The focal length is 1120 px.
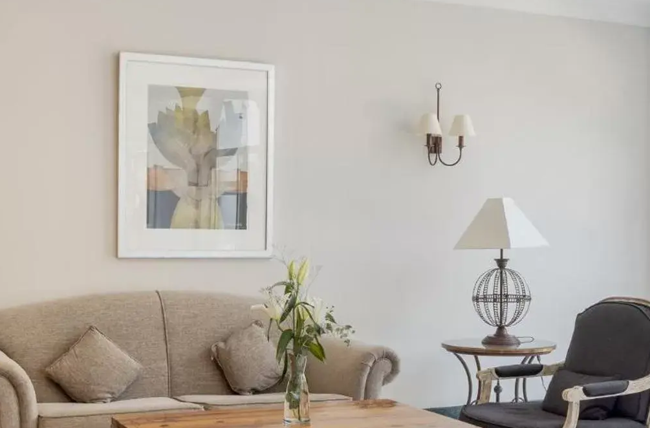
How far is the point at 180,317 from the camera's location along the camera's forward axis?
21.4ft

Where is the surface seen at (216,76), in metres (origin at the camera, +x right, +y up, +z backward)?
(-0.65, 0.83, -6.83)

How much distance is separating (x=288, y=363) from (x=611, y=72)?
438 cm

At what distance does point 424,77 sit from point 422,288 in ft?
4.63

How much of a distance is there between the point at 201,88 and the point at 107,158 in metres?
0.71

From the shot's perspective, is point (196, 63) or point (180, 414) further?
point (196, 63)

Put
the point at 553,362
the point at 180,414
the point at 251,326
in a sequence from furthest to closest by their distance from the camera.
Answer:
the point at 553,362 → the point at 251,326 → the point at 180,414

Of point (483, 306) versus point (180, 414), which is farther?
point (483, 306)

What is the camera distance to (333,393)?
6271 millimetres

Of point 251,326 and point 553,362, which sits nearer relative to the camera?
point 251,326

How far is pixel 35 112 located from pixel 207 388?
6.08ft

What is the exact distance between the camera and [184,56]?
678 centimetres

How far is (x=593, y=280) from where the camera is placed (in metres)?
8.07

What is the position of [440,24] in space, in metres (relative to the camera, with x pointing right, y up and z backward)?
(0.78, 1.28, -7.55)

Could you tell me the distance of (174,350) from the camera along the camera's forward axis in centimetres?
644

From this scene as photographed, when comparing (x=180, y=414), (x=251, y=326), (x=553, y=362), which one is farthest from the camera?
(x=553, y=362)

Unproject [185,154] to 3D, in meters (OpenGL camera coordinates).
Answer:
(-0.83, 0.35, -6.76)

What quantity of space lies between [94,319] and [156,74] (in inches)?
58.7

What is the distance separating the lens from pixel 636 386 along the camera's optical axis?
519 centimetres

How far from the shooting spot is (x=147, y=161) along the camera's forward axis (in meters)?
6.67

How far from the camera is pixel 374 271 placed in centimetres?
729

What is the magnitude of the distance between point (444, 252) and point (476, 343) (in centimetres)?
81

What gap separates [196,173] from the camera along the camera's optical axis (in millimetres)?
6785
